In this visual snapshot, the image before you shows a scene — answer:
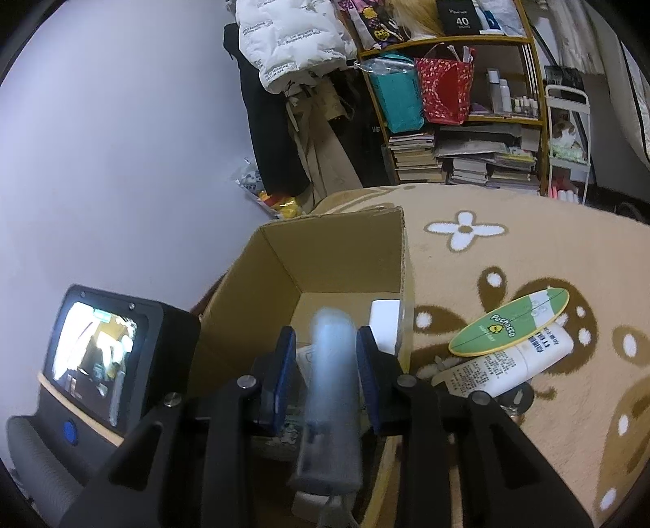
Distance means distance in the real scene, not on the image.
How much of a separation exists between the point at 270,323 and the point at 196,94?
1135 mm

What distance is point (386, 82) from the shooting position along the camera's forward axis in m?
0.69

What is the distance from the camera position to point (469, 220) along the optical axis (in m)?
0.31

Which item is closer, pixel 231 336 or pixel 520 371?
pixel 520 371

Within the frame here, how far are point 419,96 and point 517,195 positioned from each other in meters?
0.63

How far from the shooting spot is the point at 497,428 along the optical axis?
48 mm

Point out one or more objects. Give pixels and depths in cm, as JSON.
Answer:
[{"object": "white tube", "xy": [508, 366], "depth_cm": 14.2}, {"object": "box", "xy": [337, 260], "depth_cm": 25.4}, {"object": "frosted tube", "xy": [331, 386], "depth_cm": 10.0}, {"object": "green oval board", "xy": [512, 325], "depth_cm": 17.1}]

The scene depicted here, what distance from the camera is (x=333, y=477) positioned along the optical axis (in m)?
0.07

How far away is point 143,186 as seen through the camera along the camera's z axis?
76.7cm

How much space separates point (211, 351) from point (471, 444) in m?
0.18

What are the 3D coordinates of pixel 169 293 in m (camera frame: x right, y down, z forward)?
(-0.675, 0.107, 0.935)

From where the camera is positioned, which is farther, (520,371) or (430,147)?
(430,147)

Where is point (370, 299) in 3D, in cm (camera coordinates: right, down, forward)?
(4.9, 3.3, 27.0)

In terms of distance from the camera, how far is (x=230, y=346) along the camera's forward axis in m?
0.20

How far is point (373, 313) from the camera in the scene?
0.19m

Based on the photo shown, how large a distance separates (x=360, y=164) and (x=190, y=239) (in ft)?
2.70

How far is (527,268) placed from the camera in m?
0.22

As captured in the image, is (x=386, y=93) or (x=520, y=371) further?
(x=386, y=93)
